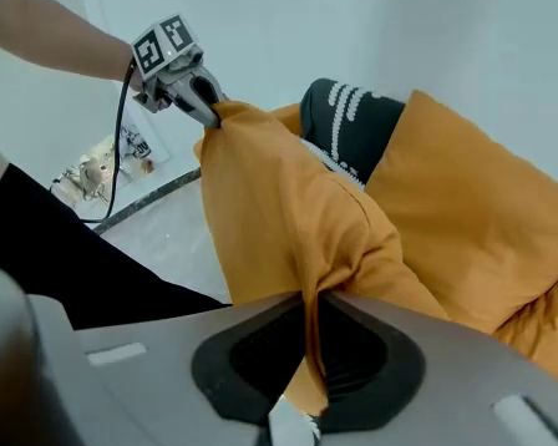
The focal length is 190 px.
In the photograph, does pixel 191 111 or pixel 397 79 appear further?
pixel 397 79

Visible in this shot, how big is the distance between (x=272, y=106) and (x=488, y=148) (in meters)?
1.482

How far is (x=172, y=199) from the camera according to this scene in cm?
155.3

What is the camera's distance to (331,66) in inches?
25.23

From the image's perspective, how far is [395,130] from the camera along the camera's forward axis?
393mm

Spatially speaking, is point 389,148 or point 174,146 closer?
point 389,148

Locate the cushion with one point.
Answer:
[283, 219]

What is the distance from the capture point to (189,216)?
138.3 cm

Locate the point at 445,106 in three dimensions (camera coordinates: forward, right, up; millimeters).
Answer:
(270, 367, 261)

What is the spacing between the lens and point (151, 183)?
151.6 cm

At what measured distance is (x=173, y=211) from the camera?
1471 millimetres

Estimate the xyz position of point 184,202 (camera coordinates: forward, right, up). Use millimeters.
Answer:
(1483, -760, 151)

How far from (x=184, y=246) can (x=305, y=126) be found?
1.066 meters

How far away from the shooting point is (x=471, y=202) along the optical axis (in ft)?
0.760

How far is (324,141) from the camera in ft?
2.720

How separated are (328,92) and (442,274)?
797mm

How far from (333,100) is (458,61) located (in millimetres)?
509

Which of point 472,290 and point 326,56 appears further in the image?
point 326,56
